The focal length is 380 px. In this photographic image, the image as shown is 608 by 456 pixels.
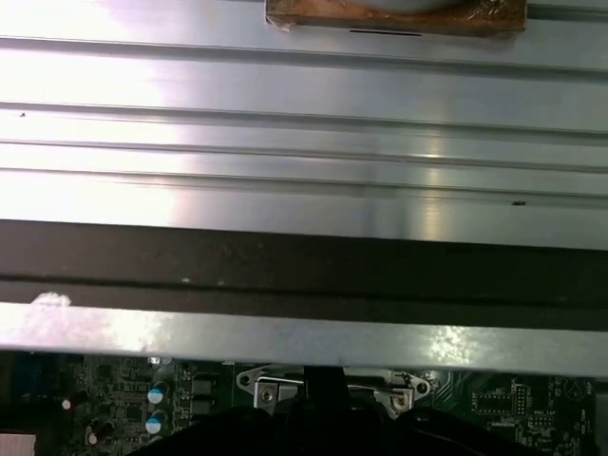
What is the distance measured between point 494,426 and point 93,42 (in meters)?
0.32

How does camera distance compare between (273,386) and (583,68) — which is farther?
(583,68)

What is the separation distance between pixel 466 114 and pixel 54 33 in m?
0.26

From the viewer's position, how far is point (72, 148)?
229 mm

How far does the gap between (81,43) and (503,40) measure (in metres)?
0.26

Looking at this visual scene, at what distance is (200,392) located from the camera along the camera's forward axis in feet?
0.64

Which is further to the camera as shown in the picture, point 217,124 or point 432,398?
point 217,124

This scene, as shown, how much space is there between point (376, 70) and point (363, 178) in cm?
6.6

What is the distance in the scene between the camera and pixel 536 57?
233 millimetres

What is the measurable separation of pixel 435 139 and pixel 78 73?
223 millimetres

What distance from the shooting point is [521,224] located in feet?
0.77

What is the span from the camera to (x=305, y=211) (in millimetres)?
233

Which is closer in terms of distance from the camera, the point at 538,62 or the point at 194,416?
the point at 194,416

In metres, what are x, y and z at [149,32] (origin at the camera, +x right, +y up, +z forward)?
(-0.093, 0.122, 0.228)

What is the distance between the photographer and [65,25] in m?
0.23

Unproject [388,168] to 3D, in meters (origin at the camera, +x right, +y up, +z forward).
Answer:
(0.053, 0.039, 0.235)

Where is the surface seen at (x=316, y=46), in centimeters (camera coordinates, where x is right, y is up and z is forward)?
(0.9, 11.4, 23.0)

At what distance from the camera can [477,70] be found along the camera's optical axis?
232mm

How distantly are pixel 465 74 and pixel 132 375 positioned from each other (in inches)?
10.25

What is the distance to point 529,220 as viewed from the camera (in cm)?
23.6

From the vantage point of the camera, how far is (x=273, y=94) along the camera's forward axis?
0.752ft
